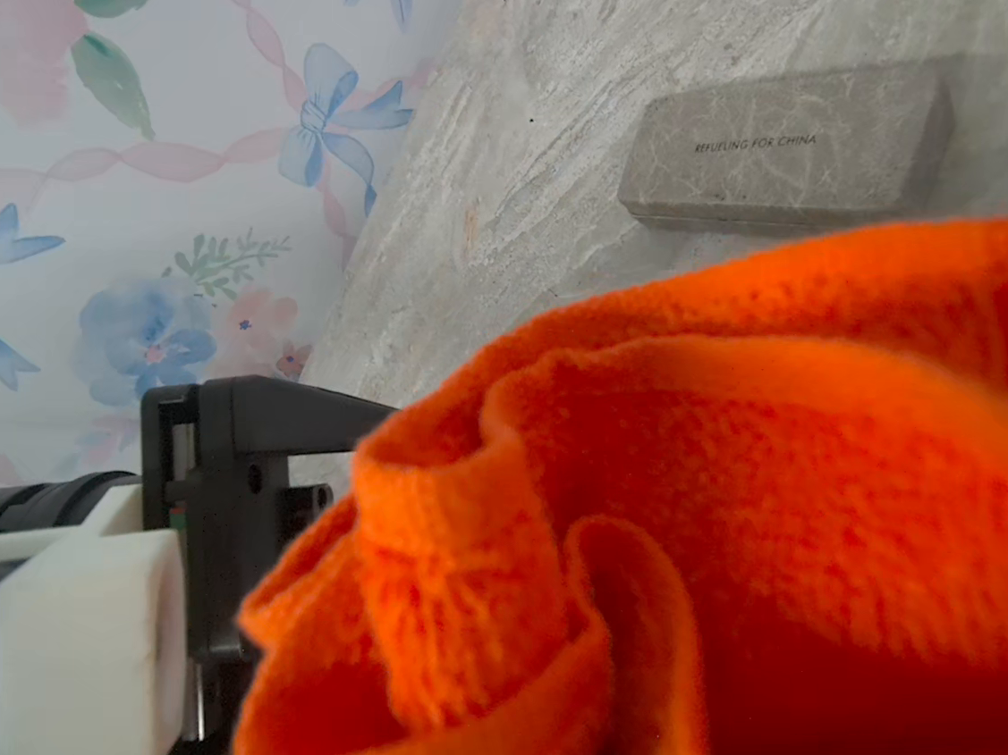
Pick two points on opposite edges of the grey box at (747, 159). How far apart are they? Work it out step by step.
Actual size ≈ 16.5 cm
Endpoints: (623, 175), (950, 135)
Size in pixels = √((950 − 623)² + (175 − 135)²) = 329 px
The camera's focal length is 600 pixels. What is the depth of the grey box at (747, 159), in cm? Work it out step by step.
Depth = focal length × actual size ÷ size in pixels = 600 × 16.5 ÷ 329 = 30.1 cm
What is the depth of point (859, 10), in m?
0.327
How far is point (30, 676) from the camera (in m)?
0.083
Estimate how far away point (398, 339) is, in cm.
58.0
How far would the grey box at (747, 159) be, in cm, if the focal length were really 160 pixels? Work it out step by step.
Depth = focal length × actual size ÷ size in pixels = 160 × 16.5 ÷ 329 = 8.0 cm
